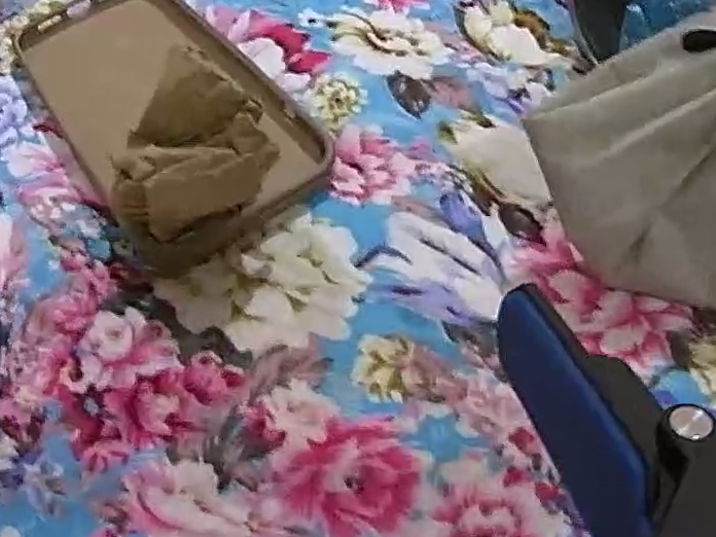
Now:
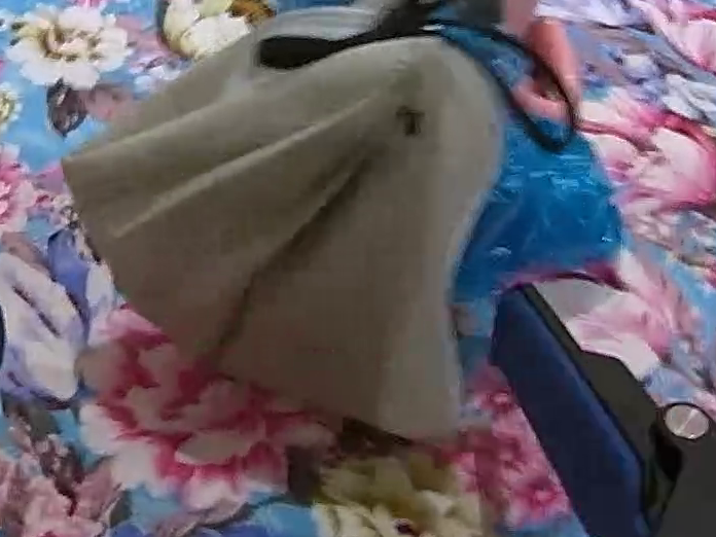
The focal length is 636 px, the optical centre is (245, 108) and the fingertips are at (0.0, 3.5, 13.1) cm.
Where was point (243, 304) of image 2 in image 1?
[649, 227]
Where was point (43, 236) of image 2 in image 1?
[433, 197]
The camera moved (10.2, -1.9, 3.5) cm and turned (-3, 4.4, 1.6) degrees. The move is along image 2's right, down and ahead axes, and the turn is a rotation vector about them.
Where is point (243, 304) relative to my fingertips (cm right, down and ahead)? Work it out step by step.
Same point in image 1: (649, 227)
Lens distortion: too large to triangulate
Estimated depth ≈ 12.1 cm
Right of the camera ≈ 0.0 cm
Down from the camera ≈ 3.9 cm
Offset = (right, down, depth) - fingertips = (0.0, 3.9, 12.1) - (0.0, 3.5, 13.1) = (0.0, 0.4, -1.0) cm
Between the fingers? yes
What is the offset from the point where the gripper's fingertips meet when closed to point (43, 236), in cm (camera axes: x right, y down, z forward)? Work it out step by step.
Same point in image 1: (433, 197)
Lens distortion: small
Corrected for the turn = (433, 197) rotated by (3, -4.4, -1.6) degrees = (382, 157)
Parallax in x = 382 - 43 = 339 px
Pixels from centre = 382 - 245 = 137 px
Depth = (focal length * move right - pixels from centre * move ahead) / parallax = (636 * 10.2 - 137 * 3.5) / 339 = (6487.2 - 479.5) / 339 = 6007.7 / 339 = 17.7 cm
Right of the camera ≈ -5.9 cm
Down from the camera ≈ 3.7 cm
Offset = (right, down, depth) - fingertips = (-5.9, 3.7, 17.7) - (0.0, 3.5, 13.1) = (-5.9, 0.2, 4.6) cm
Between the fingers? no
